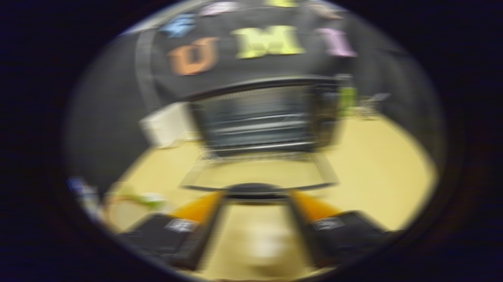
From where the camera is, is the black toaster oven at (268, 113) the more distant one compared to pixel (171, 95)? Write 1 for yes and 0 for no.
0

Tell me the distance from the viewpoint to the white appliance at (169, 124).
421 millimetres from the camera.

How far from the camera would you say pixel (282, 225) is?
I'd say 150 millimetres.

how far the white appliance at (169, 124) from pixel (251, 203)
Just about 450 millimetres.

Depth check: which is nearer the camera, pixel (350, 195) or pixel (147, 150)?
Closer: pixel (350, 195)

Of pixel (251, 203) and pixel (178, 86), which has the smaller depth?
Pixel (251, 203) is nearer the lens.

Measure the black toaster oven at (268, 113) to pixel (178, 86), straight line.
That's roughly 685 millimetres.

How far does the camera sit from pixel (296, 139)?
That's 290 millimetres.

